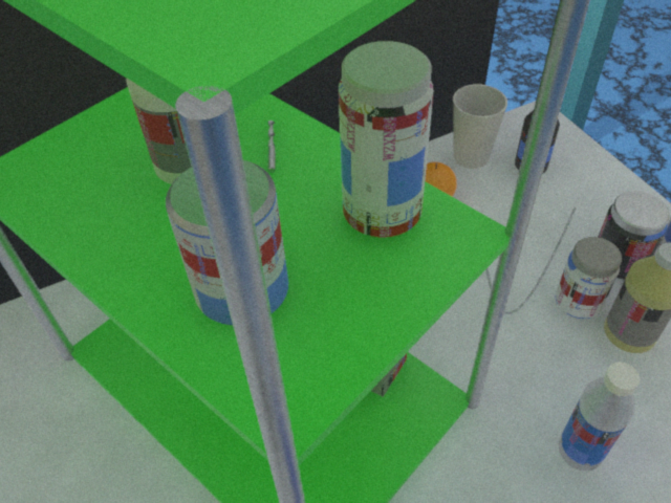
Question: If I'm looking through this camera, how far away is the jar seen at x=384, y=136?
A. 477 mm
B. 264 mm
C. 863 mm
Answer: A

Question: how far apart the bottle seen at x=599, y=417 and the jar seen at x=384, y=136
A. 379 mm
B. 748 mm
Answer: A

Question: Depth of the bottle seen at x=599, y=417 from the viewer?
A. 1186 mm
B. 652 mm
C. 359 mm
Answer: B

Question: Distance between the point at x=527, y=208 and the point at x=51, y=189 please
A. 1161 mm
B. 423 mm
C. 701 mm
D. 1924 mm
Answer: B

Question: So is the point at x=191, y=100 further from the camera than 100 mm, would you say?
A. No
B. Yes
Answer: B

Question: Given 400 mm, is the point at x=371, y=177 nearer the camera than that?
A. No
B. Yes
Answer: A

Question: Need depth of the point at x=51, y=189 from the camera.
A. 314 mm
B. 618 mm
C. 159 mm
Answer: B

